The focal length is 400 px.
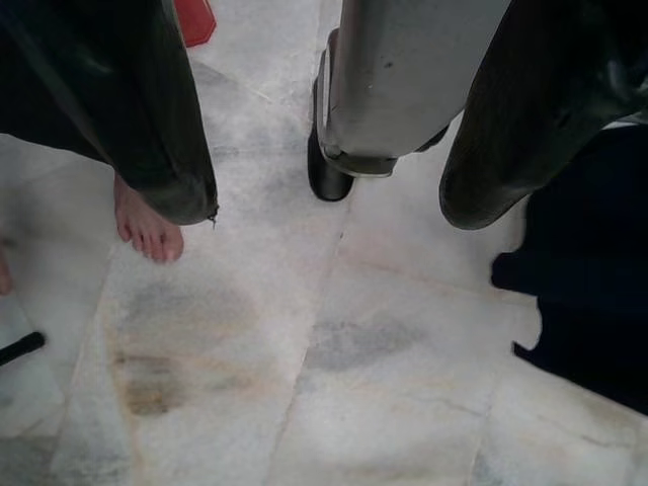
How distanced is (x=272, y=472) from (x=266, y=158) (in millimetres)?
468

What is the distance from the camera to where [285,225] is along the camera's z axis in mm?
598

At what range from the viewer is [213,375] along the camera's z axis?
1.982 feet

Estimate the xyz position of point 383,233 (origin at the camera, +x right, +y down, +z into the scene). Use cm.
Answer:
(8.9, -2.7, 61.7)

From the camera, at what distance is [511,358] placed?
637 millimetres

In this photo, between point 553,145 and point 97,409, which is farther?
point 97,409

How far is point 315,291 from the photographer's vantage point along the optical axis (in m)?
0.613

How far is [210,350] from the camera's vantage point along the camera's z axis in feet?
1.984

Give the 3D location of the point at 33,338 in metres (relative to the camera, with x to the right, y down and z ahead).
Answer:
(-0.408, 0.123, 0.563)

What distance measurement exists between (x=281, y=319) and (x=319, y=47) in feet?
1.352

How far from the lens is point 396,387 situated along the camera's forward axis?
24.48 inches

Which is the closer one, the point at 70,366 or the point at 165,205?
the point at 165,205

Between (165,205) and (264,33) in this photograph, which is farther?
(264,33)

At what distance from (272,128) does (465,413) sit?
527 millimetres

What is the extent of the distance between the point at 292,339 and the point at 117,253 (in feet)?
0.927

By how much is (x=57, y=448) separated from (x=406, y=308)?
1.800ft

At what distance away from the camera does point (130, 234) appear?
1.852 feet

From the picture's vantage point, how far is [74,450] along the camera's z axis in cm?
58.0

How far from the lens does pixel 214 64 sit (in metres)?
0.586

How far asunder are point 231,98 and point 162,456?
0.534 m

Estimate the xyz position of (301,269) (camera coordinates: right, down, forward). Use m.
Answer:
(-0.035, 0.028, 0.606)
